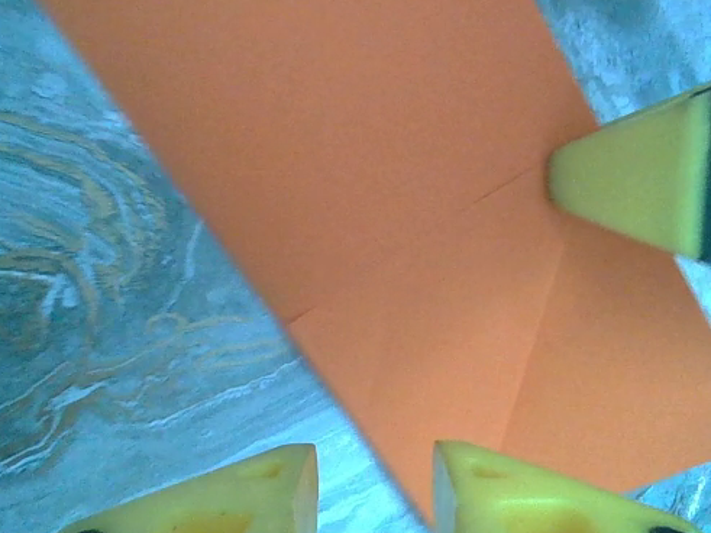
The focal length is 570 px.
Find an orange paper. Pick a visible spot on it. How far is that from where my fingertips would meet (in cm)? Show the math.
Where the fingertips would meet: at (372, 473), depth ≈ 9.3 cm
Orange paper: at (346, 81), depth ≈ 14.0 cm
Forward = object depth - fingertip depth = 14.0 - 9.3 = 4.7 cm
Right of the fingertips ≈ -0.6 cm
Down from the fingertips ≈ -7.9 cm
Distance = sqrt(forward^2 + right^2 + down^2) = sqrt(4.7^2 + (-0.6)^2 + (-7.9)^2) = 9.2 cm
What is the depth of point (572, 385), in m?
0.155
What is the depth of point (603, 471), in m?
0.156
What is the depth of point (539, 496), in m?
0.070
